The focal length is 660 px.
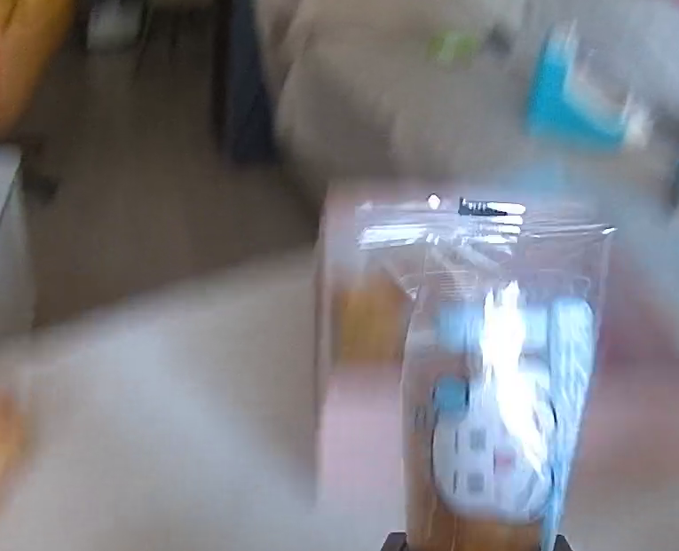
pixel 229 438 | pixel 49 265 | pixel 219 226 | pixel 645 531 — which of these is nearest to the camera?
pixel 645 531

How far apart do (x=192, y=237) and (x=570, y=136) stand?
3.220 feet

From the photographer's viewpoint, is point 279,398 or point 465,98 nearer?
point 279,398

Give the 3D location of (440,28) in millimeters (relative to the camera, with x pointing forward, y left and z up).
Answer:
(1697, -244, 671)

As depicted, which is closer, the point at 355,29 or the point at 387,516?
the point at 387,516

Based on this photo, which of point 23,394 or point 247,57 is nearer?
point 23,394

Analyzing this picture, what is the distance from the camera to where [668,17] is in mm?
1256

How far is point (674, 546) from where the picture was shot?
0.275 meters

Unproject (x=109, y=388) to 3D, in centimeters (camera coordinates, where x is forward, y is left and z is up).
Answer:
(36.8, 13.5, -6.0)

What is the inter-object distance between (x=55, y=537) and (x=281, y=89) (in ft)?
5.368

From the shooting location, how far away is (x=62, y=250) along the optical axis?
5.267ft

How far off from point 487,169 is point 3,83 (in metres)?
1.345

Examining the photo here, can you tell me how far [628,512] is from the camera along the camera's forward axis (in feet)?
0.967

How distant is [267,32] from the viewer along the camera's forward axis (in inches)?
70.12

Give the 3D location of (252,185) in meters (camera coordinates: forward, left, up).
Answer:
(1.940, 0.259, 0.266)

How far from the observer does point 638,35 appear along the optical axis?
1.339 metres

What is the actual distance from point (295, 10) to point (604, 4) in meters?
0.771

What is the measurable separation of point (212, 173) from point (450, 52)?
0.826m

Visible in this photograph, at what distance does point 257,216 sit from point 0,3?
0.980 metres

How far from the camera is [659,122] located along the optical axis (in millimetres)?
1220

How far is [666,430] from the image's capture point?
0.994ft

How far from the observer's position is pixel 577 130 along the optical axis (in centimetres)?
105.5

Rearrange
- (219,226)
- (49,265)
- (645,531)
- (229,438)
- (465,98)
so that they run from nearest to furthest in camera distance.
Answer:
(645,531) → (229,438) → (465,98) → (49,265) → (219,226)
